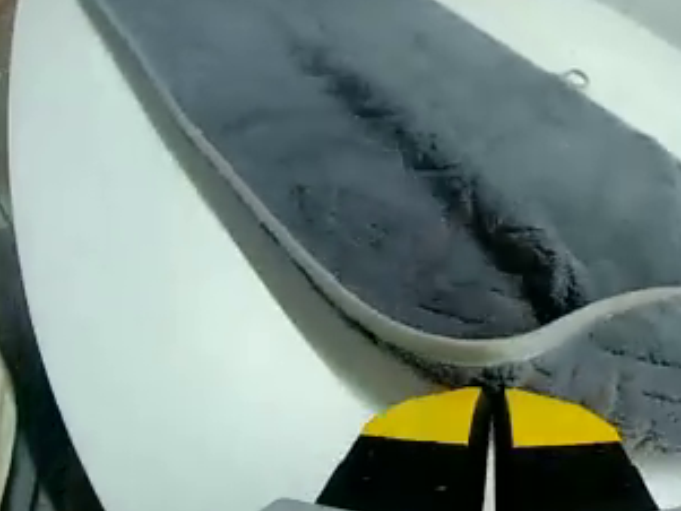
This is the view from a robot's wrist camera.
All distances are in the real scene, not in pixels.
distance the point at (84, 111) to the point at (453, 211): 17.4 centimeters.
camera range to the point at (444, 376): 14.2 centimeters.
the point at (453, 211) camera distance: 19.5 centimeters.
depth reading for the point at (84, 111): 19.4 centimeters.
